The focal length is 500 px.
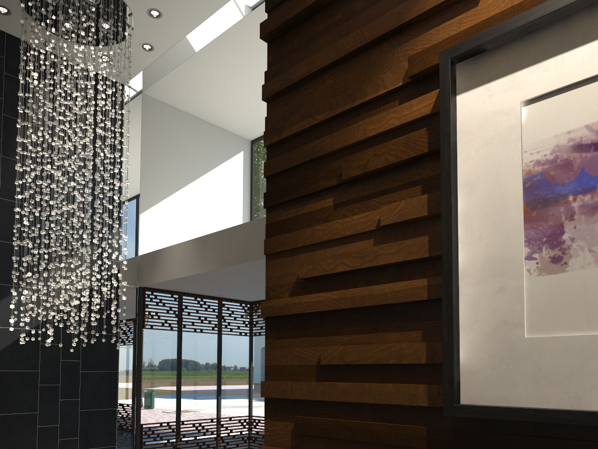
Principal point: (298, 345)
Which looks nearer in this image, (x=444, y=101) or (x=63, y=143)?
(x=444, y=101)

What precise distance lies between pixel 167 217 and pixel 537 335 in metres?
8.12

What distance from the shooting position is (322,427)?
1307 mm

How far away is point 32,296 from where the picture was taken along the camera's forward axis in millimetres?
5826

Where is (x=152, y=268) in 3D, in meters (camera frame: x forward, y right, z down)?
(7.63, -2.23, -1.17)

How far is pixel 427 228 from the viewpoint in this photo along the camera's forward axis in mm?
1133

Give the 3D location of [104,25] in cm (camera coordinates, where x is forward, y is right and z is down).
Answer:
(655, -253, -416)

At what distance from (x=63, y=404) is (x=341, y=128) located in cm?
678

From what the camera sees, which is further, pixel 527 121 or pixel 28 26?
pixel 28 26

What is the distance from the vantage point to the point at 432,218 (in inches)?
44.3

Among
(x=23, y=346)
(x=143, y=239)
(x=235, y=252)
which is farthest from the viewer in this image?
(x=143, y=239)

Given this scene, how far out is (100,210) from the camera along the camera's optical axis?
5.99 metres

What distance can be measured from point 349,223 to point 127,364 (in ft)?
23.1

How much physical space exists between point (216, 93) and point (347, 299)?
8003 millimetres

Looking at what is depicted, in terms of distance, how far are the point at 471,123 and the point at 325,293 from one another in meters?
0.51

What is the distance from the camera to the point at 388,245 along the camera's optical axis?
3.86 feet

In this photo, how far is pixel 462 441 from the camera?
104 centimetres

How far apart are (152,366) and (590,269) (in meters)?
7.71

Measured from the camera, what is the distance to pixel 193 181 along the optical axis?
8.73 m

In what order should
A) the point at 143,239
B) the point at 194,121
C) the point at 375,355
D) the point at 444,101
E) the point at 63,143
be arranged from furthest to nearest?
the point at 194,121
the point at 143,239
the point at 63,143
the point at 375,355
the point at 444,101

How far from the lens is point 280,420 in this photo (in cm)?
143

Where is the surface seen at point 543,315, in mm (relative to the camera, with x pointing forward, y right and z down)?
(927, 450, -54)

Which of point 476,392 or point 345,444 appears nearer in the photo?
point 476,392
